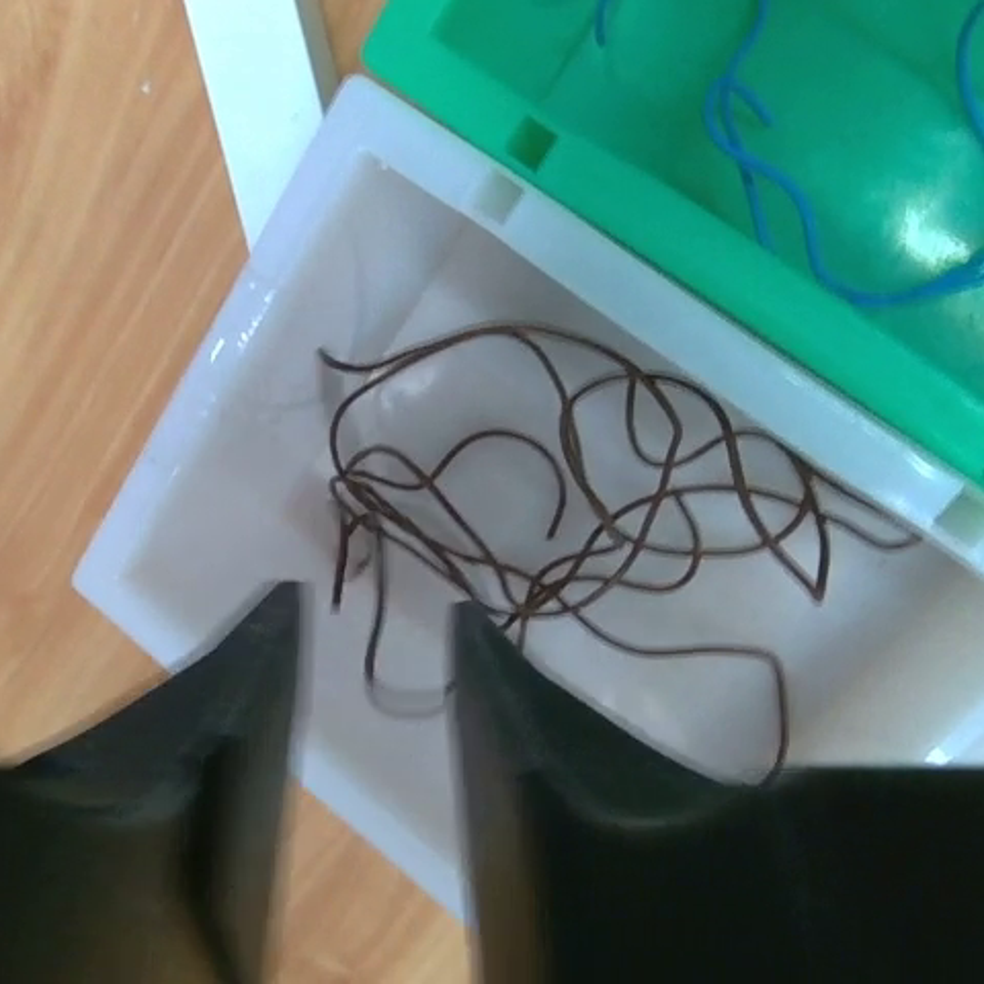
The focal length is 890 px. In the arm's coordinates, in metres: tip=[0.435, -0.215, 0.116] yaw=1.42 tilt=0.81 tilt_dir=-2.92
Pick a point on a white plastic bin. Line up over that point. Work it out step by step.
White plastic bin: at (417, 247)
Where the gripper would land: (507, 528)
Offset right in the image ≈ -0.016 m
Offset up in the image ≈ 0.068 m
Image right, in the arm's axes = (cos(yaw), sin(yaw)) = (cos(1.42), sin(1.42)) = (0.150, 0.989)
Image up, in the arm's axes = (-sin(yaw), cos(yaw)) = (-0.989, 0.150)
Move = offset right × image right + offset up × image up = -0.016 × (0.150, 0.989) + 0.068 × (-0.989, 0.150) = (-0.070, -0.006) m
Goal = tip + move = (0.435, -0.215) + (-0.070, -0.006) = (0.365, -0.221) m
Distance to move = √((-0.070)² + (-0.006)²) = 0.070 m
Lined up before moving (within 0.02 m)? 0.070 ≥ 0.02, so no
